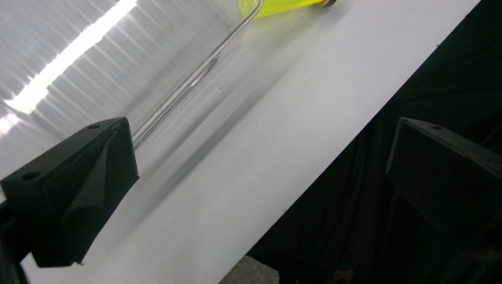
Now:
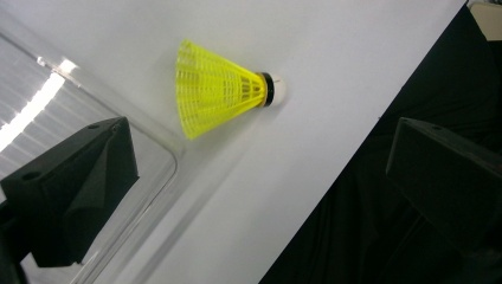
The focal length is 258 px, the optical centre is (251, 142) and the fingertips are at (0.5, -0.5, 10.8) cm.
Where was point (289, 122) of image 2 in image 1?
[347, 33]
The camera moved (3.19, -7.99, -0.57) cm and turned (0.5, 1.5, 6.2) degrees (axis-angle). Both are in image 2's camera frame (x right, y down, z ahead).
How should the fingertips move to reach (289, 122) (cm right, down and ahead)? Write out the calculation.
In image 1: (347, 33)
Lens distortion: small
Corrected for the turn = (347, 33) rotated by (-0.5, -1.5, -6.2) degrees = (327, 27)
Shift in y = 27 - 122 = -95 px
Pixels from centre = 27 - 142 = -115 px
Depth = (focal length * move down - pixels from centre * move ahead) / shift = (258 * (-7.99) - (-115) * (-0.57)) / (-95) = (-2061.42 - 65.55) / (-95) = -2126.97 / (-95) = 22.4 cm
Right of the camera = (x - centre x) * depth / focal length = (289 - 251) * 22.4 / 258 = 3.3 cm
Down from the camera = (y - centre y) * depth / focal length = (122 - 142) * 22.4 / 258 = -1.7 cm
Offset = (right, down, depth) - fingertips = (3.3, -1.7, 22.4) - (0.5, -0.5, 10.8) = (2.8, -1.2, 11.6) cm
Is that point where the fingertips would close? no
